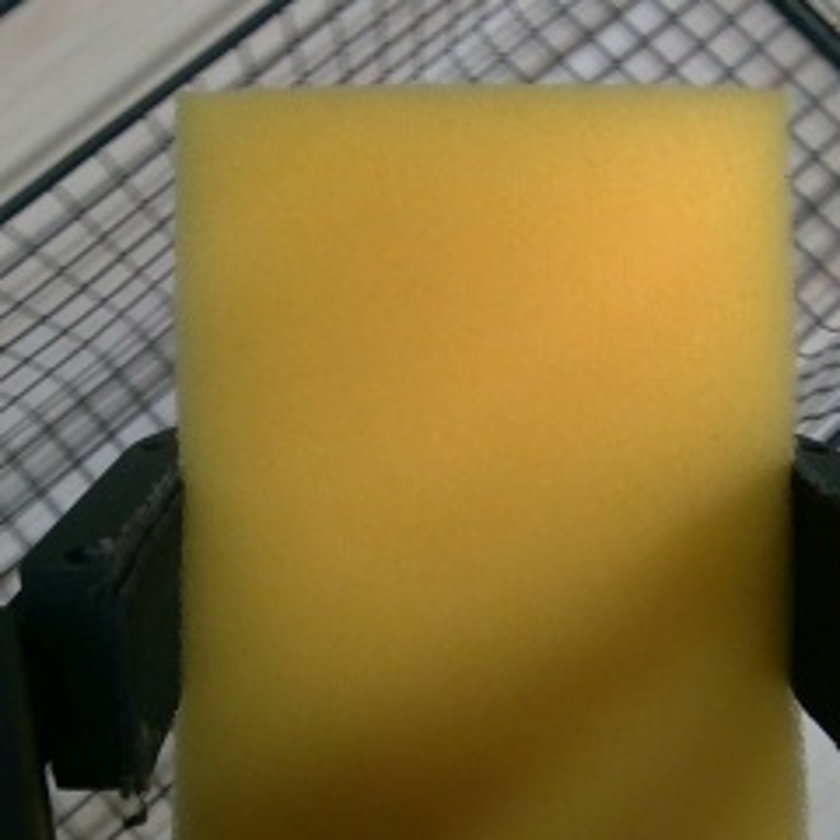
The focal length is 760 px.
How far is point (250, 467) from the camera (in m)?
0.079
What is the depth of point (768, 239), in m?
0.080
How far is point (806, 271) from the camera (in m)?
0.233
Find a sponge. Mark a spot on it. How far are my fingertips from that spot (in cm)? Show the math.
Where the fingertips would meet: pixel (471, 470), depth ~ 11.4 cm
Sponge: pixel (488, 474), depth ~ 7.8 cm
Ahead = object depth - fingertip depth = 7.8 - 11.4 = -3.6 cm
Right of the fingertips ~ -0.1 cm
Down from the fingertips ~ -0.2 cm
Straight-line distance = sqrt(ahead**2 + right**2 + down**2) = sqrt((-3.6)**2 + (-0.1)**2 + (-0.2)**2) = 3.6 cm
